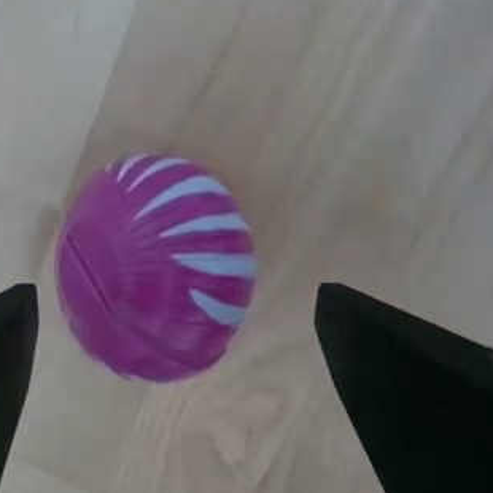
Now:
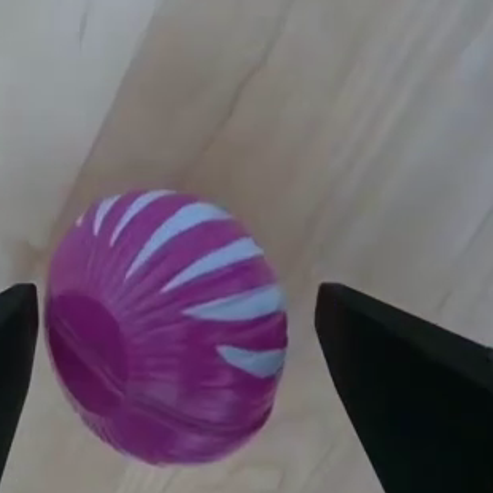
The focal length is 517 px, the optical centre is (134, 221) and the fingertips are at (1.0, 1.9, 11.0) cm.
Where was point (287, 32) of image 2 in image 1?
[249, 15]
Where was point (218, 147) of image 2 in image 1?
[199, 115]
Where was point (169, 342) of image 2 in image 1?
[157, 277]
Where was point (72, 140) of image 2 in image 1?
[75, 119]
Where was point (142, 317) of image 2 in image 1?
[140, 252]
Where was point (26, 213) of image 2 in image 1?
[42, 182]
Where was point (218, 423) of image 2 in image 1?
[184, 353]
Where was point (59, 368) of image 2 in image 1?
[61, 279]
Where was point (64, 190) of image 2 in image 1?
[73, 160]
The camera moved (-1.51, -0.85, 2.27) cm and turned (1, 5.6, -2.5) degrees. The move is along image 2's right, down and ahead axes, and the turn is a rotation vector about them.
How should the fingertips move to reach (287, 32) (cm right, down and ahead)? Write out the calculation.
In image 1: (249, 15)
Lens distortion: small
Corrected for the turn = (249, 15) rotated by (-1, -5.6, 2.5) degrees = (205, 33)
Parallax in x = 205 - 287 = -82 px
Pixels from centre = 205 - 134 = 71 px
Depth = (focal length · move right - pixels from centre · move ahead) / parallax = (517 · (-1.51) - 71 · 2.27) / (-82) = (-780.67 - 161.17) / (-82) = -941.84 / (-82) = 11.5 cm
Right of the camera = (x - centre x) · depth / focal length = (287 - 134) · 11.5 / 517 = 3.4 cm
Down from the camera = (y - centre y) · depth / focal length = (32 - 221) · 11.5 / 517 = -4.2 cm
Offset = (right, down, depth) - fingertips = (3.4, -4.2, 11.5) - (1.0, 1.9, 11.0) = (2.4, -6.1, 0.5) cm
If I closed now, would that point be between the fingertips? no
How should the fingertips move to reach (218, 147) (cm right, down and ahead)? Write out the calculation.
In image 1: (199, 115)
Lens distortion: small
Corrected for the turn = (199, 115) rotated by (-1, -5.6, 2.5) degrees = (152, 127)
Parallax in x = 152 - 218 = -66 px
Pixels from centre = 152 - 134 = 18 px
Depth = (focal length · move right - pixels from centre · move ahead) / parallax = (517 · (-1.51) - 18 · 2.27) / (-66) = (-780.67 - 40.86) / (-66) = -821.53 / (-66) = 12.4 cm
Right of the camera = (x - centre x) · depth / focal length = (218 - 134) · 12.4 / 517 = 2.0 cm
Down from the camera = (y - centre y) · depth / focal length = (147 - 221) · 12.4 / 517 = -1.8 cm
Offset = (right, down, depth) - fingertips = (2.0, -1.8, 12.4) - (1.0, 1.9, 11.0) = (1.0, -3.7, 1.4) cm
If I closed now, would that point be between the fingertips? no
